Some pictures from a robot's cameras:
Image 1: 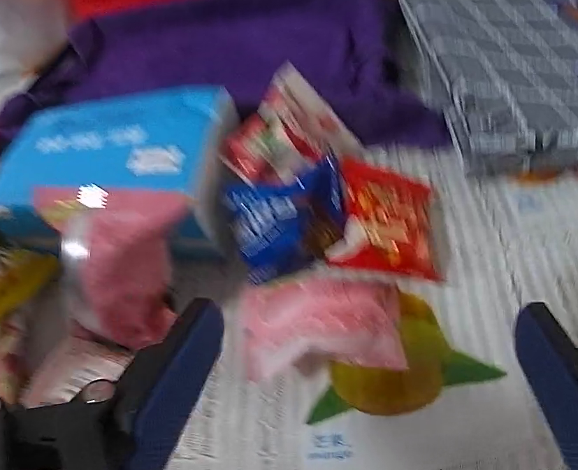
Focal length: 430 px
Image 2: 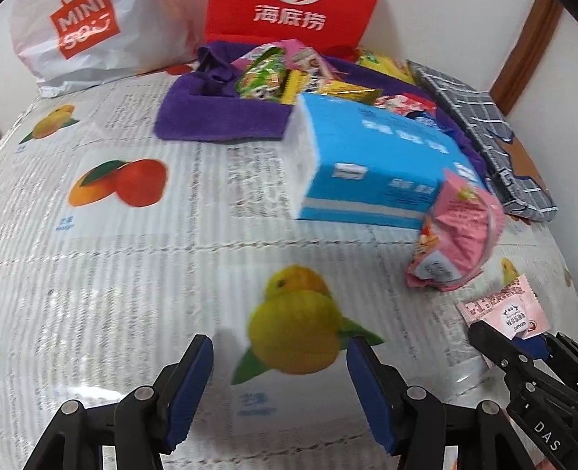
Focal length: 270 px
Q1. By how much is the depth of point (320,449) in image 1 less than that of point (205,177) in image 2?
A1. 2.6 centimetres

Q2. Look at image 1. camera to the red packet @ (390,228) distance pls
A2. about 19.7 centimetres

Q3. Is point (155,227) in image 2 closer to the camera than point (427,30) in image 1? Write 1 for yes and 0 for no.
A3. 1

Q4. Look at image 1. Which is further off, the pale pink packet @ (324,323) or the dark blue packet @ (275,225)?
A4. the dark blue packet

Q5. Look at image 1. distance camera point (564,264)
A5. about 19.2 centimetres

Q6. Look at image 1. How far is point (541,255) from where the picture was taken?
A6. about 19.8 centimetres

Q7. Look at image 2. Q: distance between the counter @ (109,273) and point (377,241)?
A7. about 17.9 centimetres

